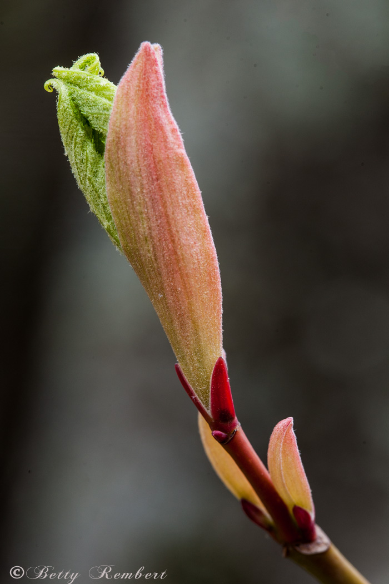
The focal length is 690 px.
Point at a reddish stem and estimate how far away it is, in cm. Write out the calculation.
Pixel: (262, 485)
Edges: (233, 435), (295, 540)
Size in the image = sqrt((295 - 233)**2 + (540 - 435)**2) = 122 px
Actual size ~ 1.1 cm
Depth = focal length * actual size / size in the image = 690 * 1.1 / 122 = 6.2 cm
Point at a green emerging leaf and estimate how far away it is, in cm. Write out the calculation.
Pixel: (86, 130)
Edges: (78, 60), (119, 249)
Size in the image = sqrt((119 - 78)**2 + (249 - 60)**2) = 193 px
Actual size ~ 1.6 cm
Depth = focal length * actual size / size in the image = 690 * 1.6 / 193 = 5.7 cm
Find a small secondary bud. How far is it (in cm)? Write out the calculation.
Pixel: (291, 475)
Edges: (277, 424), (308, 537)
Size in the image = sqrt((308 - 277)**2 + (537 - 424)**2) = 117 px
Actual size ~ 1.0 cm
Depth = focal length * actual size / size in the image = 690 * 1.0 / 117 = 5.9 cm
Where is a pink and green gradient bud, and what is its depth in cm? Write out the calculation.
Pixel: (163, 218)
Edges: (134, 57), (207, 407)
Size in the image = sqrt((207 - 134)**2 + (407 - 57)**2) = 358 px
Actual size ~ 2.9 cm
Depth = focal length * actual size / size in the image = 690 * 2.9 / 358 = 5.6 cm
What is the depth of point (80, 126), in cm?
5.6
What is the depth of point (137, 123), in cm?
5.4
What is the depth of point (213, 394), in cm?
5.9
